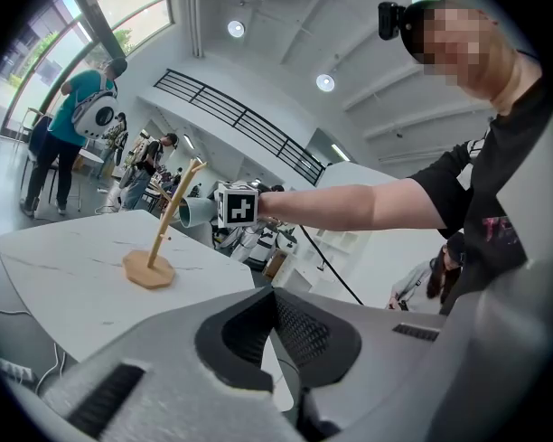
Which is more close to camera, point column 284, row 160 or point column 177, row 249?

point column 177, row 249

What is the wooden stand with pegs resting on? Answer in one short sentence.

The wooden stand is resting on a white table.

Does the tree at column 149, row 272 lie farther from the camera than point column 285, row 274? Write 1 for yes and 0 for no.

0

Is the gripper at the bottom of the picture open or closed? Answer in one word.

Open

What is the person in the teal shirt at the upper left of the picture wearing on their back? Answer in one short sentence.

The person is wearing a white backpack.

Report the point-to-point distance between the tree at column 149, row 272 and point column 201, row 126. Measure in feet. Just the number.

13.5

